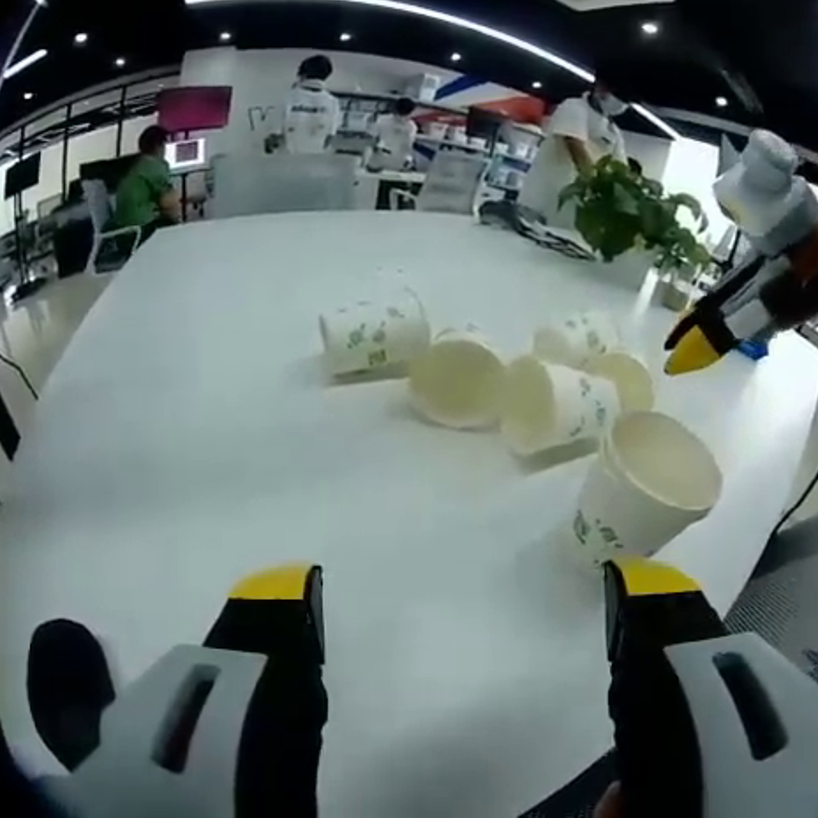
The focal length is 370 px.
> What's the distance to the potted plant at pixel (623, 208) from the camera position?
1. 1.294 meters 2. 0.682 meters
2
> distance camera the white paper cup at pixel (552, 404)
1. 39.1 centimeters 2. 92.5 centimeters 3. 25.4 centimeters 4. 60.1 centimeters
3
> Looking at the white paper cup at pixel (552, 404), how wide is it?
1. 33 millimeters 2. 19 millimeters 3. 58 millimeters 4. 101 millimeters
3
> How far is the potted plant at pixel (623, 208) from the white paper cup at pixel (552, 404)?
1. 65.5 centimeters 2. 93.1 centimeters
1
